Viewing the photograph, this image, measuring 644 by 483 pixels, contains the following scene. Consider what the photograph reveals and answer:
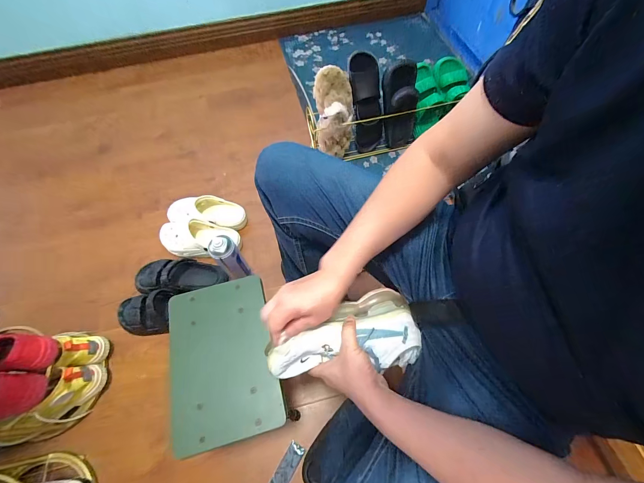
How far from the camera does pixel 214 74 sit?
138.8cm

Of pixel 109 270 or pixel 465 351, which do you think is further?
pixel 109 270

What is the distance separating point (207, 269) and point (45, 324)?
1.681ft

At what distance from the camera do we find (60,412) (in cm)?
70.5

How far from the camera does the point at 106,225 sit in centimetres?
101.4

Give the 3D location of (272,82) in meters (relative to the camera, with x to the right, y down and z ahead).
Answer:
(-0.226, -0.733, 1.337)

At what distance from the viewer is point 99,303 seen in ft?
2.977

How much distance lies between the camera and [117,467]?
27.01 inches

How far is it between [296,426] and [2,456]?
68.7 cm

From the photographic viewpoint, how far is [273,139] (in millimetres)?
1256

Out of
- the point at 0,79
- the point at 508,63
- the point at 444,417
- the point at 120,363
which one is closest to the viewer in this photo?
the point at 508,63

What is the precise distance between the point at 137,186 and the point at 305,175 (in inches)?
35.85

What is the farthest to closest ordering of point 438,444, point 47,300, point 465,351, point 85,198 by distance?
1. point 85,198
2. point 47,300
3. point 465,351
4. point 438,444

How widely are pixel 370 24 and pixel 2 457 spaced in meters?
2.128

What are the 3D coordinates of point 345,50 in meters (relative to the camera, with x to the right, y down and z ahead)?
(0.122, -0.983, 1.494)

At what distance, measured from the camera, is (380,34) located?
4.890 feet

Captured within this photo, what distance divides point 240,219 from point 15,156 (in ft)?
3.405

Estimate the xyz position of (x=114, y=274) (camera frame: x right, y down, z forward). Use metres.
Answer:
(-0.671, 0.106, 0.940)

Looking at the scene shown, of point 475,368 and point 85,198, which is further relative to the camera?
point 85,198

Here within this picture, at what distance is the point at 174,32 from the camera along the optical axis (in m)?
1.420

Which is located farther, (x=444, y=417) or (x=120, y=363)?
(x=120, y=363)

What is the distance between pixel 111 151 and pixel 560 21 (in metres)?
1.431

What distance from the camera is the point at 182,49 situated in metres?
1.492
